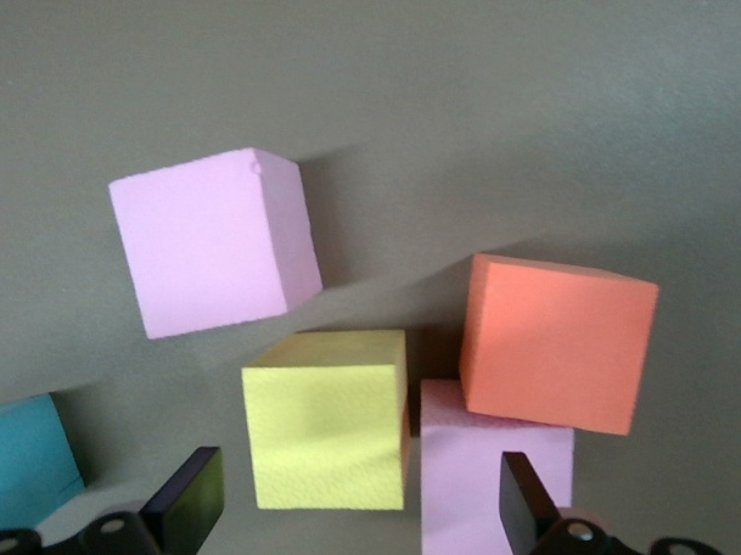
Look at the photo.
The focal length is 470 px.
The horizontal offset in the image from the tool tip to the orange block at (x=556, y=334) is 7 cm right.
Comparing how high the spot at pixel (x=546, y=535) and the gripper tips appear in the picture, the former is lower.
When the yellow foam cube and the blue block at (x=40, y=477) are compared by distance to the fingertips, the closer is the yellow foam cube.
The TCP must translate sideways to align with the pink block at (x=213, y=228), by 6 cm left.
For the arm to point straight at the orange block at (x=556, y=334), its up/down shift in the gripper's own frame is 5 cm up.
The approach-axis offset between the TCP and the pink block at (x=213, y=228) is 2 cm.
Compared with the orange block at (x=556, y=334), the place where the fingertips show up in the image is lower.
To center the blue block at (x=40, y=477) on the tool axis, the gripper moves 17 cm left and 4 cm down.
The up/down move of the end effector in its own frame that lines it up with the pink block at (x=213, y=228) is 9 cm up.
